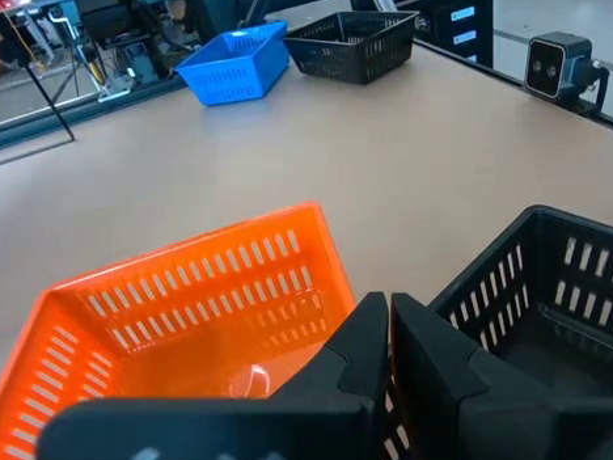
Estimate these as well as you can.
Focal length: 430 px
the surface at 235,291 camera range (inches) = 9.8
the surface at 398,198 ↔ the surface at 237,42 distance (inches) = 18.7
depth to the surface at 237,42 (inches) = 26.1
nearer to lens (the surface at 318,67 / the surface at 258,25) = surface at 318,67
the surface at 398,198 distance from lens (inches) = 12.0
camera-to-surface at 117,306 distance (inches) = 9.5
